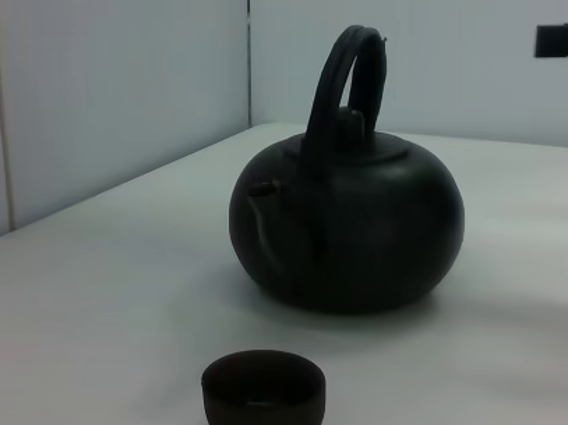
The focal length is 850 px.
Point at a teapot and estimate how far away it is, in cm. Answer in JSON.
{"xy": [346, 212], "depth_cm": 43.8}
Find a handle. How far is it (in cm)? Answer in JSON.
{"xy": [362, 45], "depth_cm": 45.8}
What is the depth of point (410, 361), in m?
0.42
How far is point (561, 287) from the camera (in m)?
0.50
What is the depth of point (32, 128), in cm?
64.3
